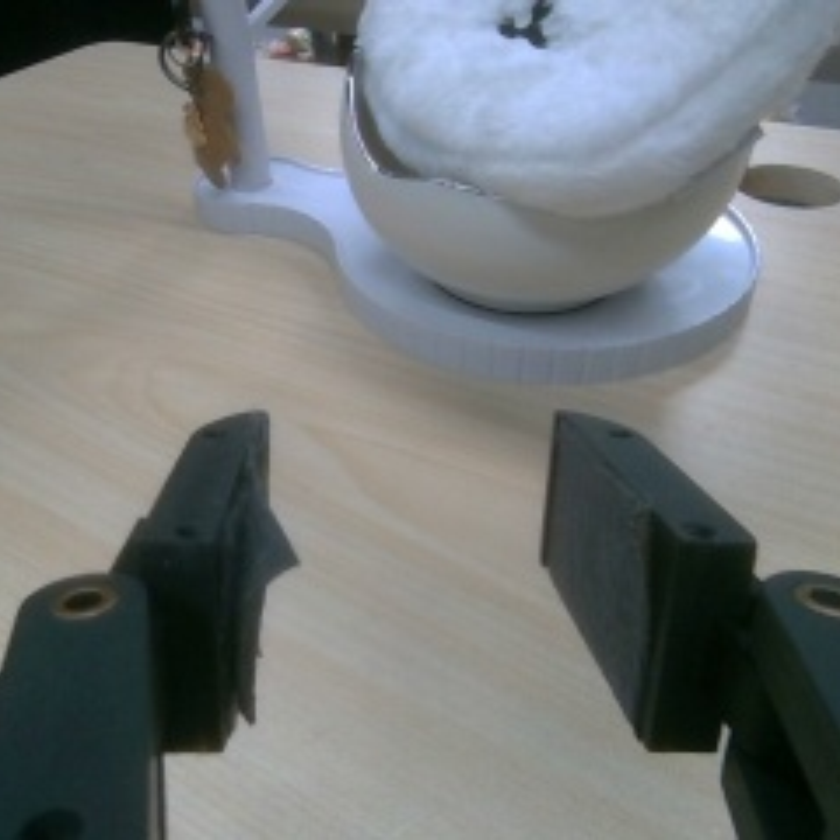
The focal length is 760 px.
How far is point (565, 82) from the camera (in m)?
0.20
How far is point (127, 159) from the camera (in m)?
0.45
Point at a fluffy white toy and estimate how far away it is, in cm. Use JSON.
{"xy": [579, 124], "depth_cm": 19.0}
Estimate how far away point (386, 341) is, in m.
0.29
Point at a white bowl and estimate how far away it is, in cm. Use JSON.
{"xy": [516, 257], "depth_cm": 23.0}
